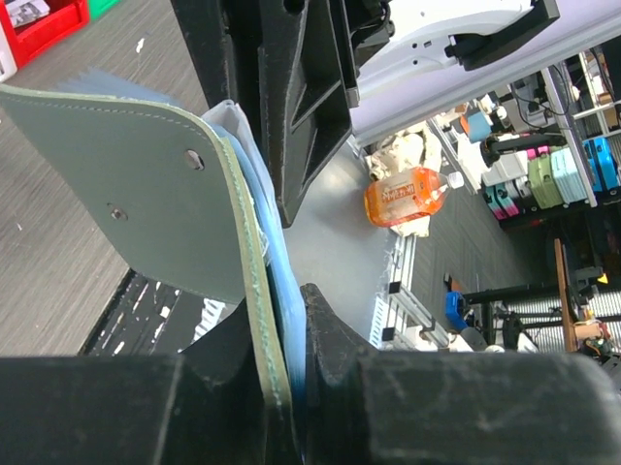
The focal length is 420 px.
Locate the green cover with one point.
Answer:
(132,184)

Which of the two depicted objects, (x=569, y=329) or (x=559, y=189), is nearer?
(x=569, y=329)

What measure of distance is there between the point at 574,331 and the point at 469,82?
101.45 inches

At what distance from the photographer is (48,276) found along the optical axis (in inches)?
15.83

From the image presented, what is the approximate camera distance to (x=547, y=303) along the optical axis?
11.953 ft

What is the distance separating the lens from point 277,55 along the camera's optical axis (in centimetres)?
14.9

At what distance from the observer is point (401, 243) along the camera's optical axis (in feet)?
3.383

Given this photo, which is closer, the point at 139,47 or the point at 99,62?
the point at 99,62

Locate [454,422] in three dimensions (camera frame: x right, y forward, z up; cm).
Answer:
(1.1, 3.1, -1.4)

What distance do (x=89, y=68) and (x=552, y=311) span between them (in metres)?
3.953

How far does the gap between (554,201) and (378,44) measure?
5.030 m

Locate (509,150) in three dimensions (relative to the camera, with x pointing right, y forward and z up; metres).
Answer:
(0.682, 1.467, 0.281)

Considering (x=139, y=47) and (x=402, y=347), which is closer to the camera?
(x=139, y=47)

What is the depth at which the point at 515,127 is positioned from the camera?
40.29 inches

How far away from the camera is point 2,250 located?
0.376 meters

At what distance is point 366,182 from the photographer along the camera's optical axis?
3.176 ft

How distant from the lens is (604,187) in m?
4.425

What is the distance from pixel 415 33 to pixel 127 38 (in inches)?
15.76
